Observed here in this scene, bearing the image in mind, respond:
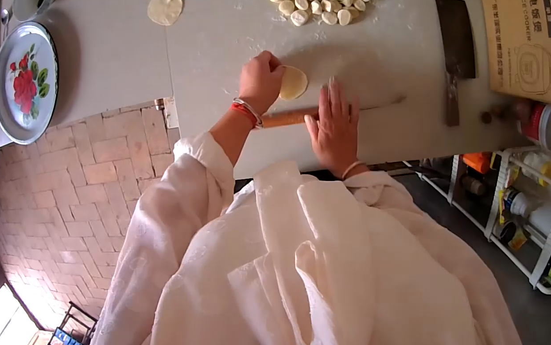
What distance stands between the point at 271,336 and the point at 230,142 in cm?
27.7

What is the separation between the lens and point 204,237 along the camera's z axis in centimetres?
24.0

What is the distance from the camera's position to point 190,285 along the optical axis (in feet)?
0.632

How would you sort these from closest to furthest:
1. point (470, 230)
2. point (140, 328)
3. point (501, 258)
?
point (140, 328) < point (501, 258) < point (470, 230)

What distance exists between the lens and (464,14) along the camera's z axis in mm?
439

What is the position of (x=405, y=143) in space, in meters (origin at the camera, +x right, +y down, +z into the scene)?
(0.282, -0.064, 0.543)

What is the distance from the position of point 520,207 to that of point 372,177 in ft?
1.676

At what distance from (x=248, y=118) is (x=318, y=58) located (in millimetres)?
206

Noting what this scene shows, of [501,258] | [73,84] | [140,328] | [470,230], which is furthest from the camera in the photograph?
[470,230]

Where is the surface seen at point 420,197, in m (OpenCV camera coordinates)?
(0.647, 0.113, 1.088)

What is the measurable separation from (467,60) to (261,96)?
486 mm

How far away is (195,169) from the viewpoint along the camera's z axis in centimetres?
34.4

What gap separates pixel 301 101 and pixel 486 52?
485mm

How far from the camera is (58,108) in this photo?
19.10 inches

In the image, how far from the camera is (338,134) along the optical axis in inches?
18.89

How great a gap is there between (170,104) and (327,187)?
1.329ft

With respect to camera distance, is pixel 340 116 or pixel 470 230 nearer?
pixel 340 116

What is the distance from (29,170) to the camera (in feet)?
4.399

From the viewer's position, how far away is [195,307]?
17.7 cm

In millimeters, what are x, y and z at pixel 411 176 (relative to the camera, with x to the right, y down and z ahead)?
(631, 18, 1156)

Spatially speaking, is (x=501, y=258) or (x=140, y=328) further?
(x=501, y=258)

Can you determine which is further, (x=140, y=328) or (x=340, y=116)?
(x=340, y=116)

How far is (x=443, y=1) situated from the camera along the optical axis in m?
0.429
